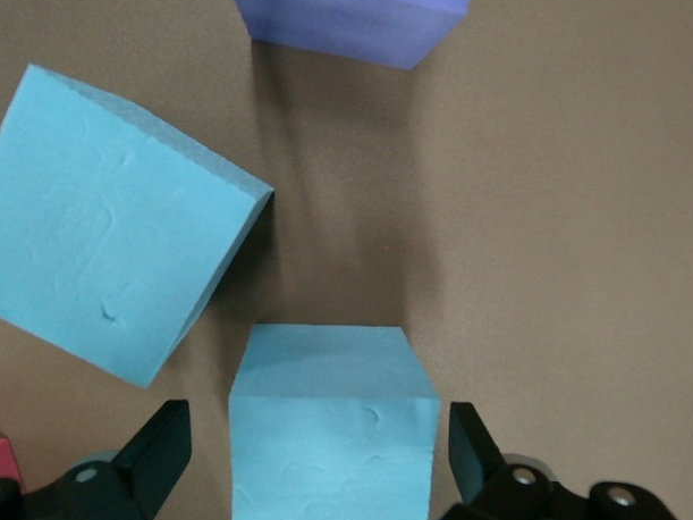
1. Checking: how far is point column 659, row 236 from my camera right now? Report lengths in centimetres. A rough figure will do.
19cm.
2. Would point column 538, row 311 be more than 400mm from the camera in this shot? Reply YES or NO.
NO.
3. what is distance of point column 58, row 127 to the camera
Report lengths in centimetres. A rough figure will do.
10cm.
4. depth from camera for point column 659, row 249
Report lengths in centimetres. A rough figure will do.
19cm.
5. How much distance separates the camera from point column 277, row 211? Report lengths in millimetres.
170mm.
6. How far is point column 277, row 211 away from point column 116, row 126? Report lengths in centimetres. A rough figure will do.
7cm.
